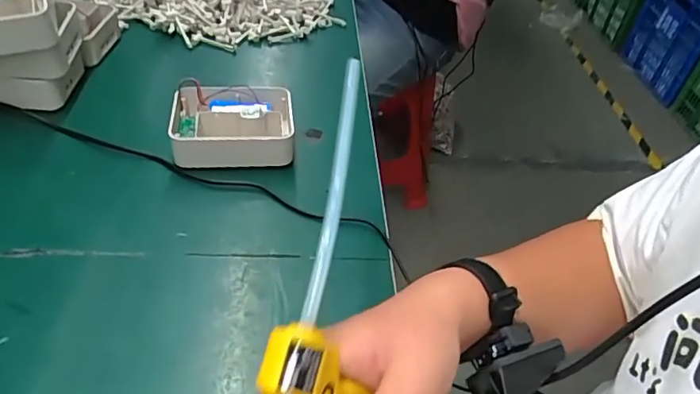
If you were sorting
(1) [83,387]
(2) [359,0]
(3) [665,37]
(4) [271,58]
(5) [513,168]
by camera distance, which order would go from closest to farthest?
(1) [83,387]
(4) [271,58]
(2) [359,0]
(5) [513,168]
(3) [665,37]

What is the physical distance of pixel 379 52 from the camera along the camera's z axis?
1.105 meters

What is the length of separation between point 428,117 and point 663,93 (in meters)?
1.284

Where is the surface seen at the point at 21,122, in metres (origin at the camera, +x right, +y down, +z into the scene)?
(-0.361, -0.082, 0.570)

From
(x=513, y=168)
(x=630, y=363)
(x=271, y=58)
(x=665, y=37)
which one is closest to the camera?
(x=630, y=363)

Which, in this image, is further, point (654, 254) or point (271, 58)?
point (271, 58)

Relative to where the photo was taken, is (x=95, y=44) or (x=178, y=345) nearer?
(x=178, y=345)

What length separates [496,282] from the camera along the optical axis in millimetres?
344

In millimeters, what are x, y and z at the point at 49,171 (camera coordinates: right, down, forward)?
(-309, -26, 532)

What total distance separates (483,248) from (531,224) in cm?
18.9

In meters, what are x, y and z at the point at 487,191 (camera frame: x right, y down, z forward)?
(0.488, -0.018, 1.835)

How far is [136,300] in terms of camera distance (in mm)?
436

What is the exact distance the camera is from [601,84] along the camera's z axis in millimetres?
2279

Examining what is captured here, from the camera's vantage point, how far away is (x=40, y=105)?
594 mm

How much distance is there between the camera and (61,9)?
58.9 centimetres

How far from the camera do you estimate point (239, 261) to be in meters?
0.470

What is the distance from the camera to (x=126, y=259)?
46.1 centimetres

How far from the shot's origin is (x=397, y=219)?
179.2 centimetres

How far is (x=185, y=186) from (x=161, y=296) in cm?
13.0

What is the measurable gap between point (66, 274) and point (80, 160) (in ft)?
0.491

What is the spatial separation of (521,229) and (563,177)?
23.8 centimetres

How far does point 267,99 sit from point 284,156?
8.2 centimetres

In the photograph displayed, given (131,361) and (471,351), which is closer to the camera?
(471,351)
